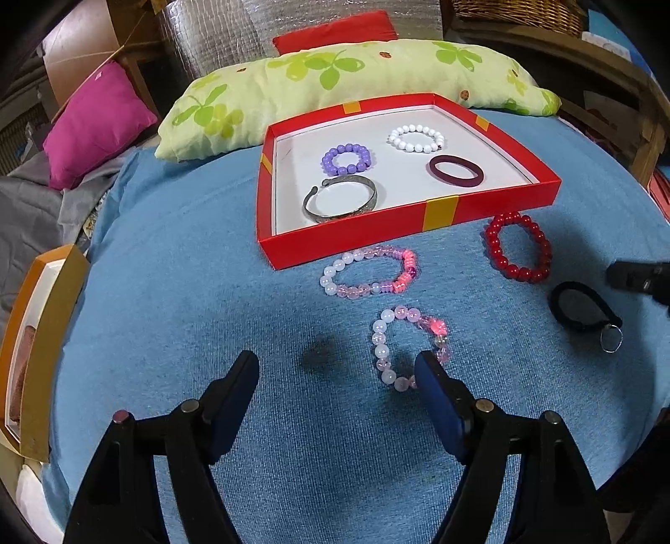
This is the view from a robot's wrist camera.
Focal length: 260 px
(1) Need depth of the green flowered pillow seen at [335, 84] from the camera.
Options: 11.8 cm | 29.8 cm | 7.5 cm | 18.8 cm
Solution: 29.8 cm
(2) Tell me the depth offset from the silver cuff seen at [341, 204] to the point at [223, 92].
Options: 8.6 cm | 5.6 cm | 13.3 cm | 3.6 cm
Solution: 8.6 cm
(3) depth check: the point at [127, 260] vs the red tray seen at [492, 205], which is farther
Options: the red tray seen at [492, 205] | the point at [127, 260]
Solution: the point at [127, 260]
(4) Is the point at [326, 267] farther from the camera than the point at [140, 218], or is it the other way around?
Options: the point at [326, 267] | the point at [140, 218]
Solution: the point at [140, 218]
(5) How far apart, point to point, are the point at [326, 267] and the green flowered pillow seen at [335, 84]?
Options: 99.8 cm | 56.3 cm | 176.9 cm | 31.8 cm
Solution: 31.8 cm
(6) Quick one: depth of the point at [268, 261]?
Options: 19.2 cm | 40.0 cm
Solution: 19.2 cm
